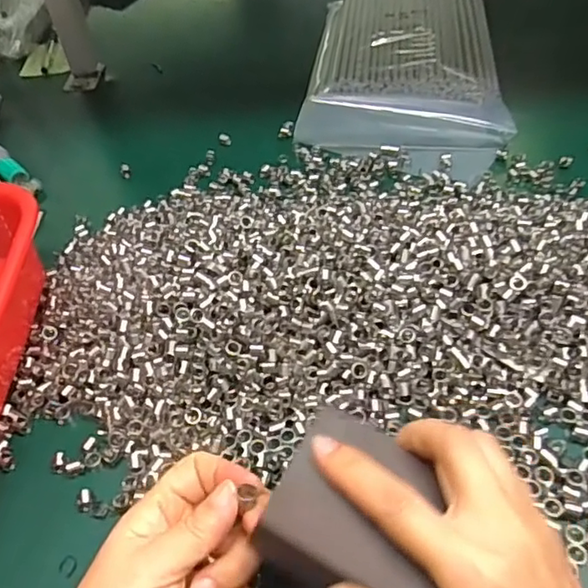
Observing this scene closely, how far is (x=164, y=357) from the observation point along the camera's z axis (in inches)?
15.28

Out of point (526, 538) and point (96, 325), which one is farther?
point (96, 325)

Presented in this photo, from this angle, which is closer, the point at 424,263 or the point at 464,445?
the point at 464,445

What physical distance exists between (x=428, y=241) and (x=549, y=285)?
86 millimetres

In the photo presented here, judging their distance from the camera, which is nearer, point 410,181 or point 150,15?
point 410,181

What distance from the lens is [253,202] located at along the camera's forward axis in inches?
20.68

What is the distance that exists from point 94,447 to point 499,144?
448 millimetres

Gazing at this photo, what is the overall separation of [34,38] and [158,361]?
25.50 inches

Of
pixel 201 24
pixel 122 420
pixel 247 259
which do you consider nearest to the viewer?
pixel 122 420

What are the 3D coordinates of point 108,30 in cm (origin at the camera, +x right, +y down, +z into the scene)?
(-27.3, -38.7, 85.7)

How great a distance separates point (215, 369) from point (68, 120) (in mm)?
488

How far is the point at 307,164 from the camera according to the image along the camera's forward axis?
1.858 feet

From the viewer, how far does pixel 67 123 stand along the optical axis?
722 mm

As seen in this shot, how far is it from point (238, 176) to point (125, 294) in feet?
0.627

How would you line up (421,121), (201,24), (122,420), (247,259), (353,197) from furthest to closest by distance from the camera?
(201,24) → (421,121) → (353,197) → (247,259) → (122,420)

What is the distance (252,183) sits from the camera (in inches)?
21.81

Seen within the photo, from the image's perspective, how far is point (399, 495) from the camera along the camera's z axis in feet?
0.758

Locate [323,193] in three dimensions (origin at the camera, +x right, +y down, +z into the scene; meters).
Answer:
(0.027, -0.091, 0.533)

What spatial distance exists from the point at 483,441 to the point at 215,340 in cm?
19.3

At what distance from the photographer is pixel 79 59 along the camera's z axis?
2.388 ft

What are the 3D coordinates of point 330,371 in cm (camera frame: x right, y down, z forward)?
(2.4, 5.0, 38.0)

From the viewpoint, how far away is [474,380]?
378 millimetres

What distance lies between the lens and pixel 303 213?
1.568 ft
